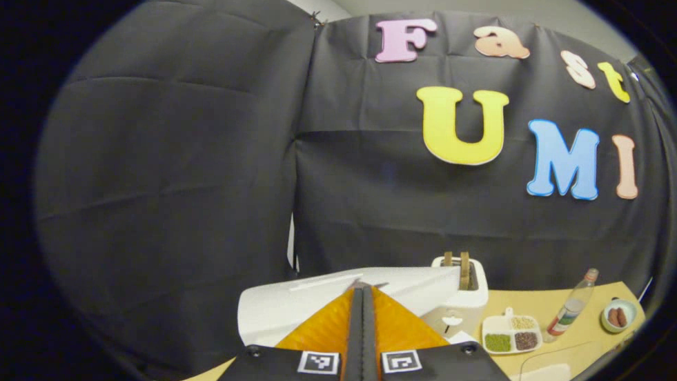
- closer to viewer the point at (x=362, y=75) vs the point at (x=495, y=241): point at (x=495, y=241)
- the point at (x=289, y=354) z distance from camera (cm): 6.1
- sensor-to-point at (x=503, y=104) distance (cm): 56.4
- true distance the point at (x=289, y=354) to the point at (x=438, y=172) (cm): 74.7
